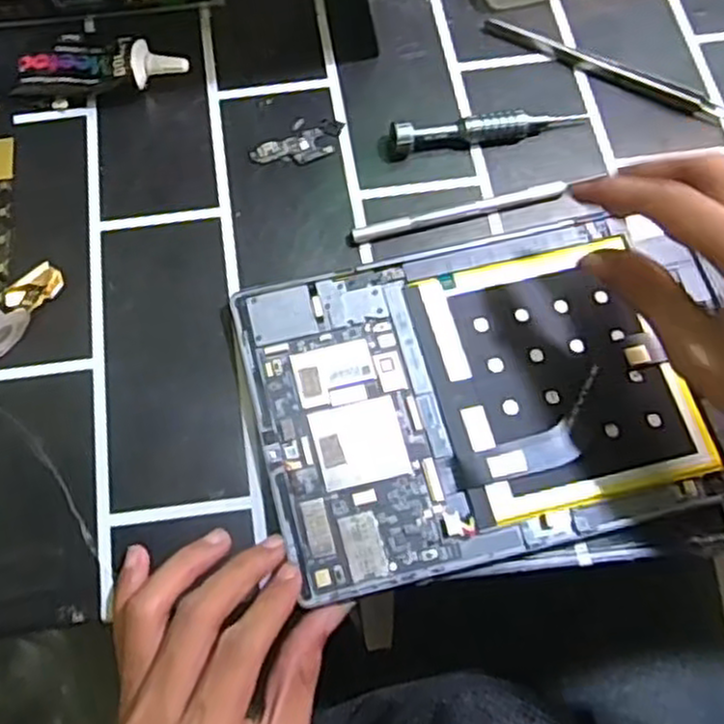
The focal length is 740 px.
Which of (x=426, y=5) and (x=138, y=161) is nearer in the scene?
(x=138, y=161)

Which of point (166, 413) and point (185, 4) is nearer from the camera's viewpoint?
point (166, 413)

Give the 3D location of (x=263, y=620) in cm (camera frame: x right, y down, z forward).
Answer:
(-4.0, 10.0, 30.4)

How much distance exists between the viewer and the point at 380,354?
0.37m

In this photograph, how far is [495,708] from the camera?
46.2 centimetres

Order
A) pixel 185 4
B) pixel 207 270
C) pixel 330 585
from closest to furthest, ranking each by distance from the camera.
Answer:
pixel 330 585, pixel 207 270, pixel 185 4

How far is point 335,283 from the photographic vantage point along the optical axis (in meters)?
0.37

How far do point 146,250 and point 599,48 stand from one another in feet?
0.95

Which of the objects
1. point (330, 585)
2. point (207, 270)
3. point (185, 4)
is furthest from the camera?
point (185, 4)

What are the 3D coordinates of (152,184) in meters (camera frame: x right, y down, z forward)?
(-0.115, -0.097, 0.387)

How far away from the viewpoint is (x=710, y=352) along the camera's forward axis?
0.29 meters

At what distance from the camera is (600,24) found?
0.44m

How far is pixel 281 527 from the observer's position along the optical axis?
33.9 centimetres

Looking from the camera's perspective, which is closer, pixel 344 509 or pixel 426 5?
pixel 344 509

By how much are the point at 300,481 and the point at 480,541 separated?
3.28 inches

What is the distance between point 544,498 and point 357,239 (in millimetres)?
152

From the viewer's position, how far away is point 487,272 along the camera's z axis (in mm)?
383

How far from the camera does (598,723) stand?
55.1cm

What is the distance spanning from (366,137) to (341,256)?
0.244 feet

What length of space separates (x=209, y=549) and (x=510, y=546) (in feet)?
0.43

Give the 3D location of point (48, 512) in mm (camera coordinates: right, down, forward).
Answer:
(-144, 68, 337)

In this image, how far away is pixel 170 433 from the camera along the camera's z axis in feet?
1.16

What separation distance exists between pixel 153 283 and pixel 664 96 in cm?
30.1
